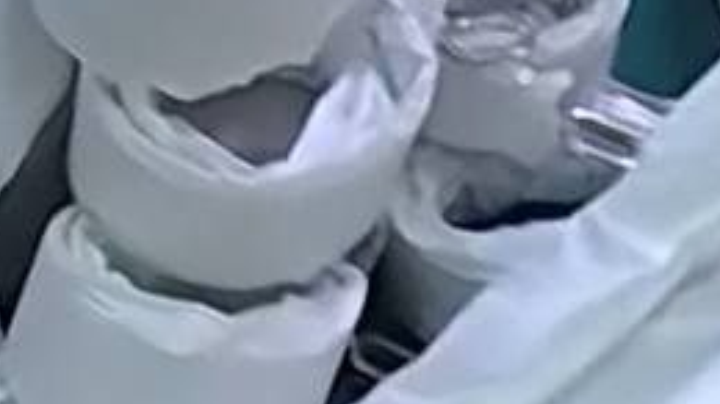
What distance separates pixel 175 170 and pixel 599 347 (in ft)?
0.435

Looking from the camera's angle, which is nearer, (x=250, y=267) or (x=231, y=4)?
(x=231, y=4)

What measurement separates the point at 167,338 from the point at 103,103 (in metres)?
0.068

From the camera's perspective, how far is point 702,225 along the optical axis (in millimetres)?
486

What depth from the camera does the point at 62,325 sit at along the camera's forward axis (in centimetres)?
44.4

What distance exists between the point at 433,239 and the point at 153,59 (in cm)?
12.6

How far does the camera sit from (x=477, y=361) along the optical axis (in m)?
0.473

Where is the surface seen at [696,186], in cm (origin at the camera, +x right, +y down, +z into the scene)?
(9.6, -0.5, 49.0)

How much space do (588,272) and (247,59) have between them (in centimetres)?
12.2

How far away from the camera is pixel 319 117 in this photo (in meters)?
0.465

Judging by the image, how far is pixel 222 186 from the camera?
43.3cm

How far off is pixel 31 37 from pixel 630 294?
182 mm

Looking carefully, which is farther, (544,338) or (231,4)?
(544,338)

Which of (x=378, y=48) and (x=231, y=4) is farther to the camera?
(x=378, y=48)

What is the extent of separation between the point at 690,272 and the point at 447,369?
0.076m

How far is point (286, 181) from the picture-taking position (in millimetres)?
440

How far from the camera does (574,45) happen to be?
529 millimetres

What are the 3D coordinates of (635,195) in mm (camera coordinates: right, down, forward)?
(81, -2, 499)

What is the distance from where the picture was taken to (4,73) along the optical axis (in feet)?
1.494

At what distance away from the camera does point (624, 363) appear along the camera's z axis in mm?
484

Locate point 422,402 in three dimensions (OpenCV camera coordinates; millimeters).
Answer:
(17, 55, 468)
